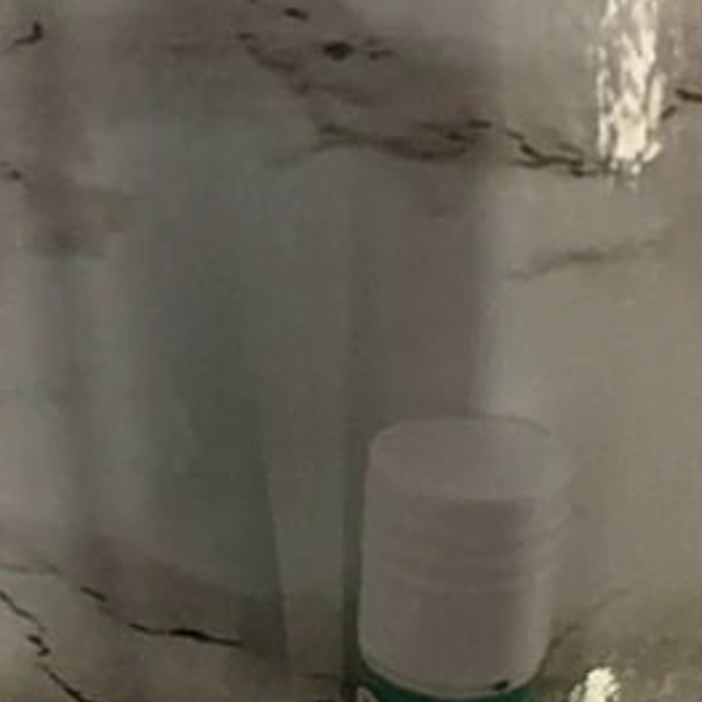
the frosted white cap - width: 2.0 cm
longest side of the frosted white cap: 2.9 cm
camera depth of the frosted white cap: 8.8 cm
